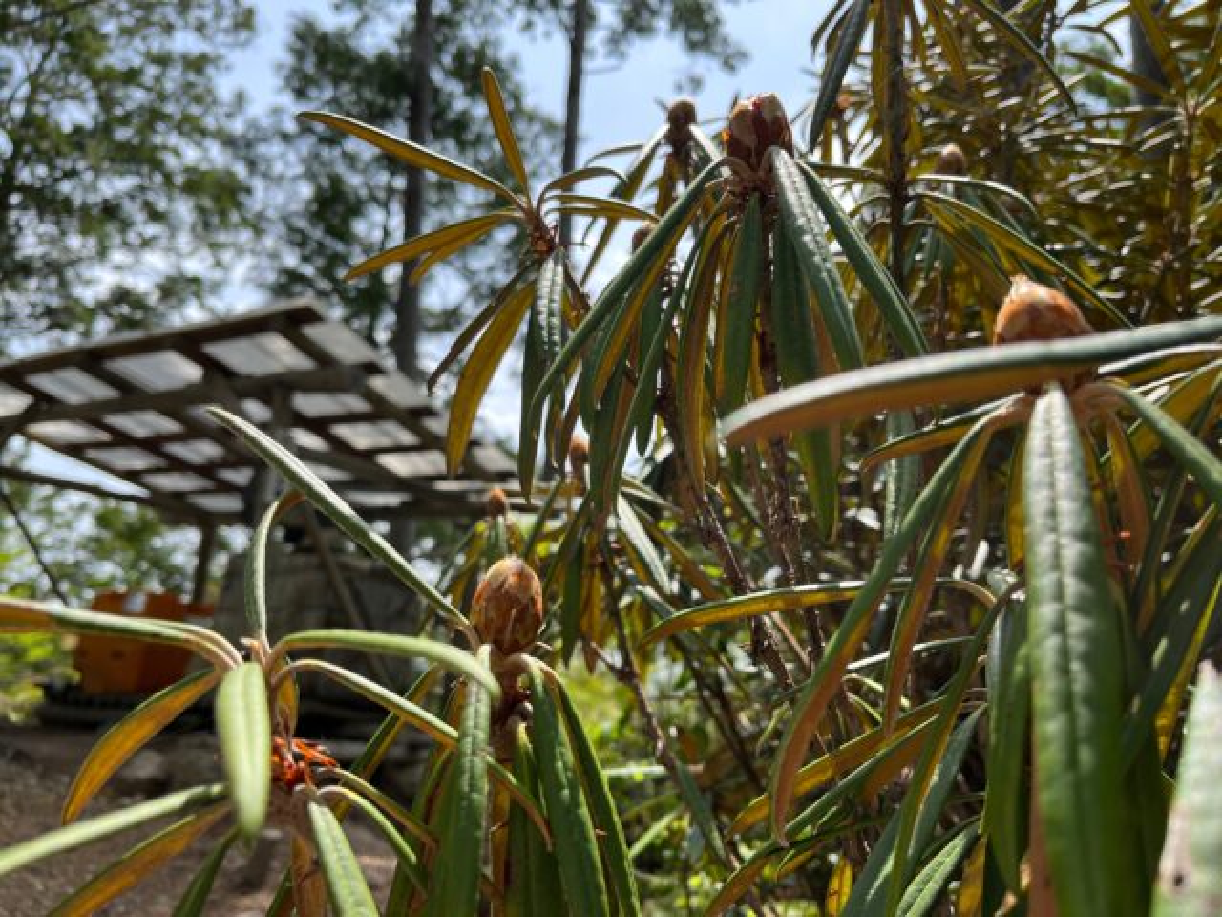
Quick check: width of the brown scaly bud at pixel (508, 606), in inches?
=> Best guess: 0.8 inches.
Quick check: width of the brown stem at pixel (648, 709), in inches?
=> Best guess: 0.2 inches.
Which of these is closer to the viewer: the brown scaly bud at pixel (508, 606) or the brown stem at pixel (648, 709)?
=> The brown scaly bud is closer to the camera.
